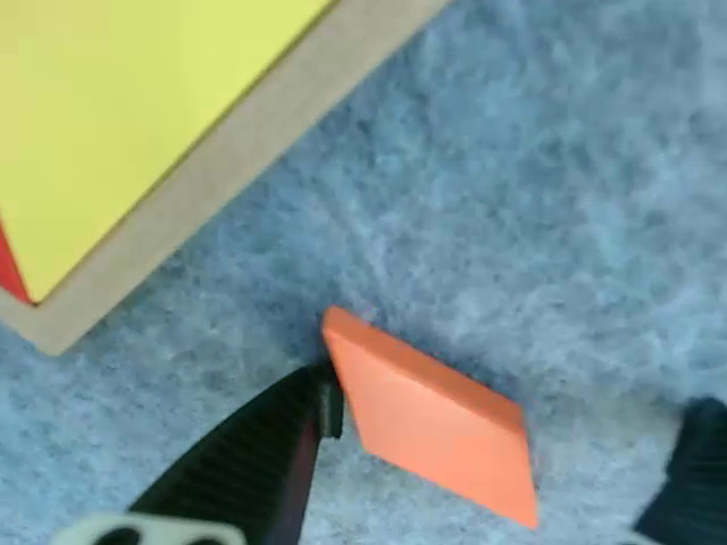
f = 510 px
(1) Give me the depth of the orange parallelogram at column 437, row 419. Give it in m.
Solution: 0.105 m
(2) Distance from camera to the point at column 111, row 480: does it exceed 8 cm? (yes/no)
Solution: yes
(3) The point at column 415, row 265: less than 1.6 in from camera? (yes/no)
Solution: no
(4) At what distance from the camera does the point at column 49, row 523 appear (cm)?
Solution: 16.3 cm
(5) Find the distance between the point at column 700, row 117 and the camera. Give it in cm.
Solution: 7.8 cm
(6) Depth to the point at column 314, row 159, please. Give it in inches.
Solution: 3.5 in
